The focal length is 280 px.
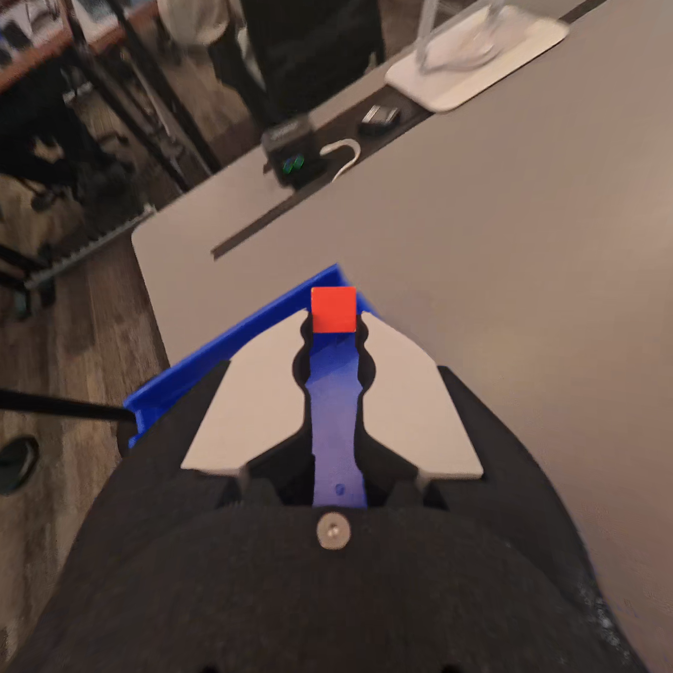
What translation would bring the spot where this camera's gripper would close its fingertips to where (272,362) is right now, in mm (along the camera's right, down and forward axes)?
(-20, 18, -50)

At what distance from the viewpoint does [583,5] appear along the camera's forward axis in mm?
427

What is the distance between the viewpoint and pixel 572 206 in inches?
12.29

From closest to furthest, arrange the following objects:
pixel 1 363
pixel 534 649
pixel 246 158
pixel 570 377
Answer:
pixel 534 649
pixel 570 377
pixel 246 158
pixel 1 363

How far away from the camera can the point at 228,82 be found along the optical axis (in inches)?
44.74

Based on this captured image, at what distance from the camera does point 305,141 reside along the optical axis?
1.279ft

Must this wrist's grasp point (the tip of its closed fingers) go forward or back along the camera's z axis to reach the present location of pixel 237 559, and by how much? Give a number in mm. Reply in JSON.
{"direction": "back", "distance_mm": 98}

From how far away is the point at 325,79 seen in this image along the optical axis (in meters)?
1.055

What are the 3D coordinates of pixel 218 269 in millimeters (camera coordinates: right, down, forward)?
(-171, -98, 410)

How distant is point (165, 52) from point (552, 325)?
4.100 metres

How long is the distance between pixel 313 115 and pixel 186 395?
570 mm

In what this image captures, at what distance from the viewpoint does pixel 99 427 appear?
4.199 feet

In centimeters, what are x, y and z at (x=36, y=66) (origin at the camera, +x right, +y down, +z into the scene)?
(-107.2, -96.4, 100.8)

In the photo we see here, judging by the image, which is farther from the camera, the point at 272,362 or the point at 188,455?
the point at 272,362

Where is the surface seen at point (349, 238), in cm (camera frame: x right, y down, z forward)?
(1.7, -12.9, 37.2)

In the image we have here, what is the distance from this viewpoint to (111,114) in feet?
8.028

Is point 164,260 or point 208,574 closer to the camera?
point 208,574

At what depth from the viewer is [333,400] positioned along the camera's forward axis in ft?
0.971

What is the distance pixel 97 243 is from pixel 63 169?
19.85 inches

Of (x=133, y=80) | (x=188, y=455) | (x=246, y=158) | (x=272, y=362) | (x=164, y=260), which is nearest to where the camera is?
(x=188, y=455)

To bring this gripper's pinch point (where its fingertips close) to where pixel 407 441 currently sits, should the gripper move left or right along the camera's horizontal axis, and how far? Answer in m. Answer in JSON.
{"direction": "right", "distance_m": 0.018}

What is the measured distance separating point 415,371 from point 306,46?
1306 mm

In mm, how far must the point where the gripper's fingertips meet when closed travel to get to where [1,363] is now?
2411

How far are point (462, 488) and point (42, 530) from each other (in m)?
1.828

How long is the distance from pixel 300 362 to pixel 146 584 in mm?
63

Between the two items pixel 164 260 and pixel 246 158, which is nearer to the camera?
pixel 164 260

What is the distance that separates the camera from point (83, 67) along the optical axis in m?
1.149
